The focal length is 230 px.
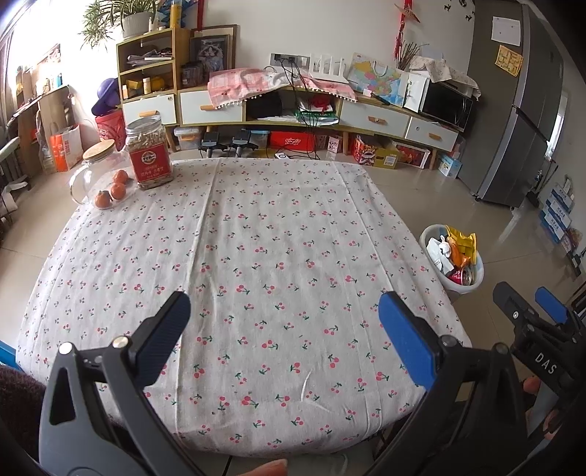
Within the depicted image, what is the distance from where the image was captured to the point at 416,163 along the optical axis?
140.5 centimetres

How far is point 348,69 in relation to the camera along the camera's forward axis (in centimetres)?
114.5

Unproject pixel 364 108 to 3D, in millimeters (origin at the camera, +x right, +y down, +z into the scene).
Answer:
(472, -709, 1115)

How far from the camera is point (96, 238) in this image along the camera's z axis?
0.322 metres

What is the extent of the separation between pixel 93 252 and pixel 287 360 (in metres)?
0.371

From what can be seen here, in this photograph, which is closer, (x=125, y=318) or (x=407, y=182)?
(x=125, y=318)

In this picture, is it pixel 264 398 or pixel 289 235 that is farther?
pixel 289 235

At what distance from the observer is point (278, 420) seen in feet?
0.572

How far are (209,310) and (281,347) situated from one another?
10.2cm

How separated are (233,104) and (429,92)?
1.181m

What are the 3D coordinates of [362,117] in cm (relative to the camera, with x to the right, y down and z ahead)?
(46.9, -66.9, 115.7)

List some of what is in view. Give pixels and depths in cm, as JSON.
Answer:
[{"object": "red label", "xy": [149, 157], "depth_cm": 39.5}, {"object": "cherry-print tablecloth", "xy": [256, 238], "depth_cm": 36.7}, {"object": "cork lid", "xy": [99, 150], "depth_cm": 33.1}]

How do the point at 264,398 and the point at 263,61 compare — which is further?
the point at 263,61

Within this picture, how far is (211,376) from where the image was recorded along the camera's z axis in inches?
8.01

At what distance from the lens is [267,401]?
7.48 inches

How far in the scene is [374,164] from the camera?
4.253ft

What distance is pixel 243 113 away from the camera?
44.01 inches

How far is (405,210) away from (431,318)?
2.836 feet
